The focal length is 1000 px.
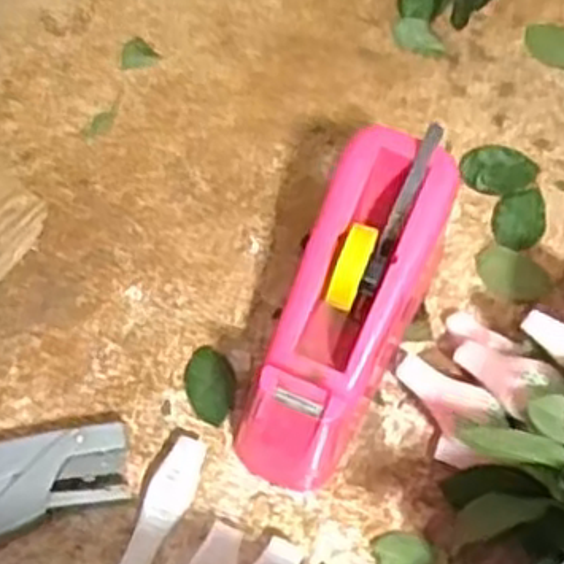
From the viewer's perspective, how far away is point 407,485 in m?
0.629

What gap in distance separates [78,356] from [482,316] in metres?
0.266

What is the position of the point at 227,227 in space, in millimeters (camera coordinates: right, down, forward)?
(-38, -37, 689)

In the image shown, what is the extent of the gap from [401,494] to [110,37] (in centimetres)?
39.4

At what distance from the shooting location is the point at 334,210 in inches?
23.35

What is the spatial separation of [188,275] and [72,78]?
18.3cm

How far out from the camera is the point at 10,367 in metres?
0.634

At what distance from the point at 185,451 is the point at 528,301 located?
0.248 meters

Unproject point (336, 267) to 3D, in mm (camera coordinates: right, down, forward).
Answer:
(30, -8, 581)

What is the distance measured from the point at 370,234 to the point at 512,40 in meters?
0.259

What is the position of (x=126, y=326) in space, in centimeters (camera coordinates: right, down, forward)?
(-10.3, 2.9, 65.5)

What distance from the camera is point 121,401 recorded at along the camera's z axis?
63.4 cm

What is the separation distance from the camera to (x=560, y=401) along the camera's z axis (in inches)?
22.23

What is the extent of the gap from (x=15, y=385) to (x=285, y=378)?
19.1 cm

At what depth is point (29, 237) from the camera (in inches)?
26.03

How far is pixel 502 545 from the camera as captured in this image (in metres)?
0.615

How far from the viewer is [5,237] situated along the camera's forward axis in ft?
2.118

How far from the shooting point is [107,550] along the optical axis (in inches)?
23.35
